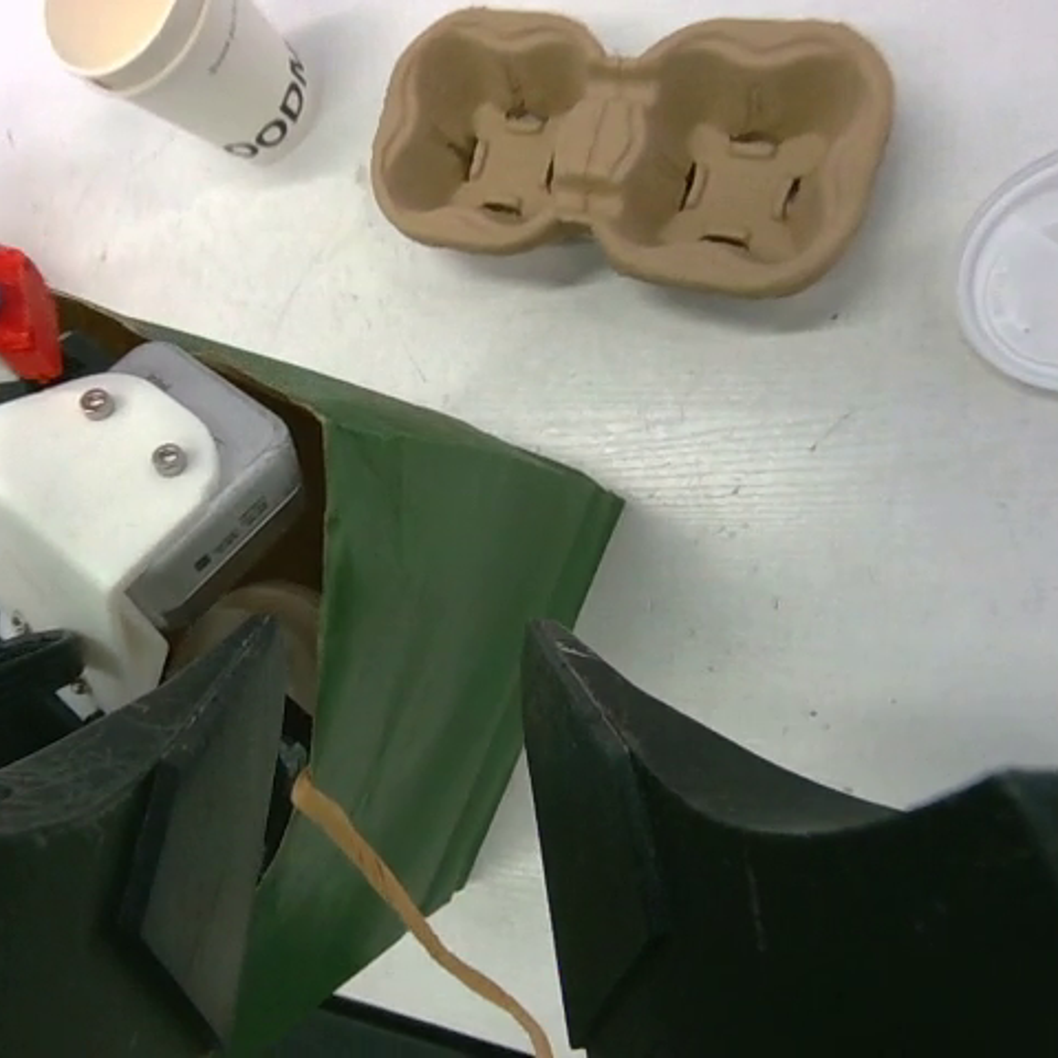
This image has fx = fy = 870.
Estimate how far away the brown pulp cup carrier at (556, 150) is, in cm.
36.7
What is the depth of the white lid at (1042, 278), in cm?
33.7
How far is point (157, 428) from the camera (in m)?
0.15
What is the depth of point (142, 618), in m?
0.15
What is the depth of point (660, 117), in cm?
36.2
